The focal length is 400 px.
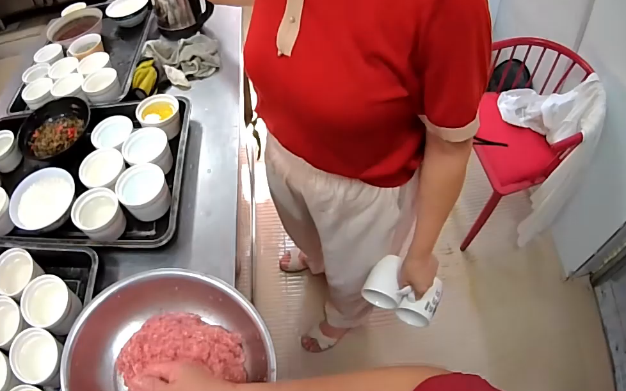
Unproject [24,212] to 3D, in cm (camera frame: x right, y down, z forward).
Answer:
(-57.9, 5.6, 65.0)

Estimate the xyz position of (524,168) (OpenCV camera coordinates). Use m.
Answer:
(0.733, -0.063, 1.217)

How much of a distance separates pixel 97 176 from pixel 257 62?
39.4 centimetres

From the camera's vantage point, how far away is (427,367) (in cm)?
36.0

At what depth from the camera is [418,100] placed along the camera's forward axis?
1.710 ft

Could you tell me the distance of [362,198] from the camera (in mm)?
689

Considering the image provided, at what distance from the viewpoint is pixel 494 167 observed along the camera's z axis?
1250 mm

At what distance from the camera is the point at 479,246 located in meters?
1.485

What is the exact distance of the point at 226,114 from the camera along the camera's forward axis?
2.943 feet

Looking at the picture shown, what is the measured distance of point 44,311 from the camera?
0.515 metres

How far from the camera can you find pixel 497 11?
1.887 metres

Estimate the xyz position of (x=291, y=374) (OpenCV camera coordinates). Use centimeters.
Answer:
(-4.4, 61.1, 124.9)

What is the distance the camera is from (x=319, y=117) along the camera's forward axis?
0.538 m

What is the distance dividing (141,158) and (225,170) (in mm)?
175

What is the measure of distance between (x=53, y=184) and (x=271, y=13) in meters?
0.560

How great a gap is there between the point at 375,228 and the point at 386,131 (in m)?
0.232
